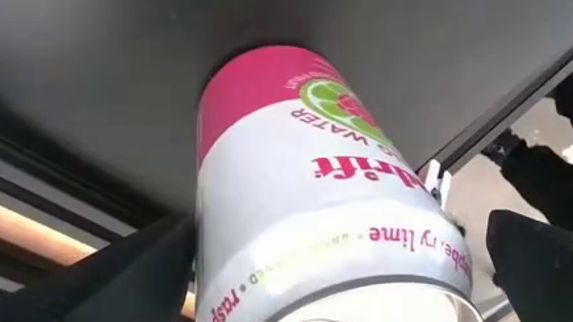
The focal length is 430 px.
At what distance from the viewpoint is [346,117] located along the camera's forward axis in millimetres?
113

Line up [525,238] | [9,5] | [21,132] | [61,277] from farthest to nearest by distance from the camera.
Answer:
[21,132], [9,5], [525,238], [61,277]

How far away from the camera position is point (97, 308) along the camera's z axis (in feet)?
0.229

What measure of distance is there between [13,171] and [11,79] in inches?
1.41

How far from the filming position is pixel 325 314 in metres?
0.078

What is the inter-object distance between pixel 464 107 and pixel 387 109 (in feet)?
0.132

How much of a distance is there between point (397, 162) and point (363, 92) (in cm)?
9.6

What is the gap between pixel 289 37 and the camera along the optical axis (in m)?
0.173

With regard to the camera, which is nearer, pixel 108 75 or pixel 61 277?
pixel 61 277

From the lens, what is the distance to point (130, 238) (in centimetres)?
8.7

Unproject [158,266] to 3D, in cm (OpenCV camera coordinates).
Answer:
(-2.8, 2.3, 9.4)

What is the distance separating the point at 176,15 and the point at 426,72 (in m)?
0.110

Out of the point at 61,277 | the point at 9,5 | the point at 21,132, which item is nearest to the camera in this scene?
the point at 61,277

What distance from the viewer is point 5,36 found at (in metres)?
0.157

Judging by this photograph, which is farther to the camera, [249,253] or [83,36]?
[83,36]

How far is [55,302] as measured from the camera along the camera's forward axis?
0.207 feet

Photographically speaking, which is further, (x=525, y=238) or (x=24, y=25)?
(x=24, y=25)

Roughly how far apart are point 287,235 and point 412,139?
0.147m

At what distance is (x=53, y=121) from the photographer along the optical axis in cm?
17.8

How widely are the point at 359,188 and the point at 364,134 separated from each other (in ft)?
0.085

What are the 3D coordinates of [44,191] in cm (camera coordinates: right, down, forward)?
(-9.9, 1.2, 17.6)

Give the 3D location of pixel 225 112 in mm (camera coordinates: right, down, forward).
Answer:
(-19, -15, 131)

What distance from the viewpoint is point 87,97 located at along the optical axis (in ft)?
0.574
